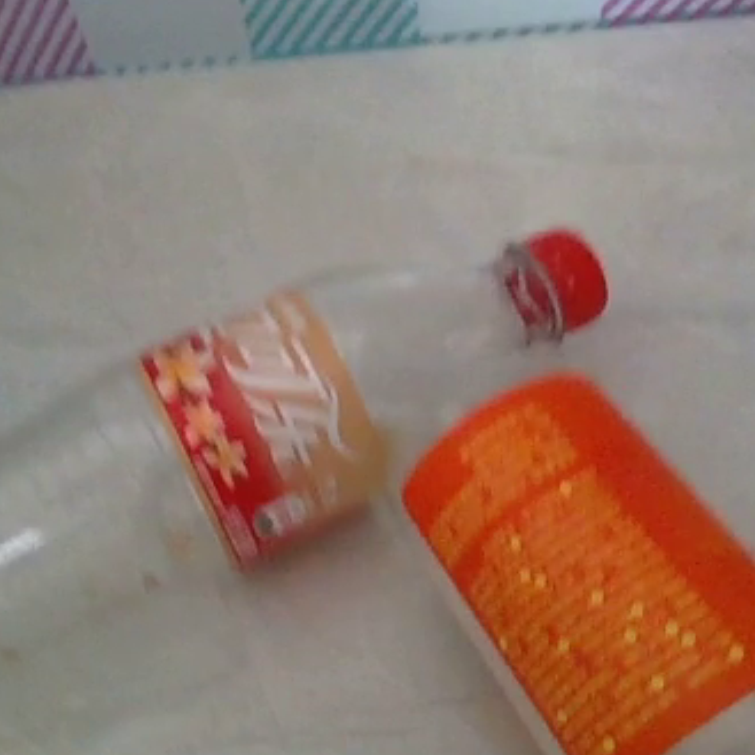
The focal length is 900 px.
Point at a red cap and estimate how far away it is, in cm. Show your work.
Location: (565, 258)
Edge pixels: (550, 229), (593, 320)
Size in the image = sqrt((593 - 550)^2 + (320 - 229)^2) = 101 px
Real size: about 2.9 cm
Depth = focal length * real size / size in the image = 900 * 2.9 / 101 = 25.8 cm
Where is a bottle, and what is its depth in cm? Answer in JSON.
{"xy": [214, 448], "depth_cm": 21.0}
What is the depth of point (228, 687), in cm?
22.9
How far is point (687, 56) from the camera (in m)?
0.39
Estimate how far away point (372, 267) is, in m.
0.33
